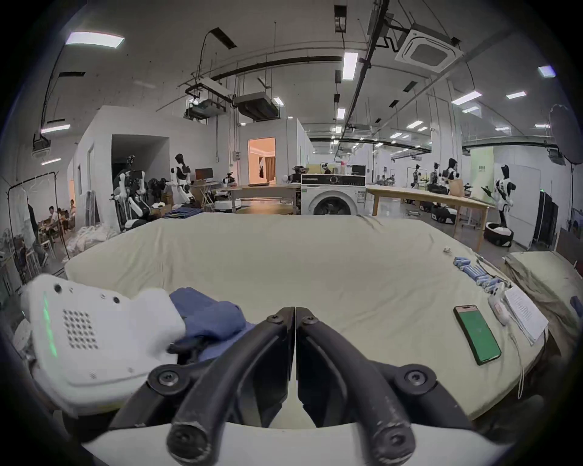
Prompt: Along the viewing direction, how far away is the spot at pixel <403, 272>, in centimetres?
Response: 42.1 centimetres.

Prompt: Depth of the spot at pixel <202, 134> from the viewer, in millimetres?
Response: 4881 millimetres.

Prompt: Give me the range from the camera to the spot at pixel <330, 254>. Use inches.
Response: 22.1 inches.

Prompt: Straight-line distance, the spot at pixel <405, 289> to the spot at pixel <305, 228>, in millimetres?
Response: 547 millimetres.

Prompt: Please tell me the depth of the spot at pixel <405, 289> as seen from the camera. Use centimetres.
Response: 34.9 centimetres.

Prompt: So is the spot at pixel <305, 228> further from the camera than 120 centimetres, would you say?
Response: No.

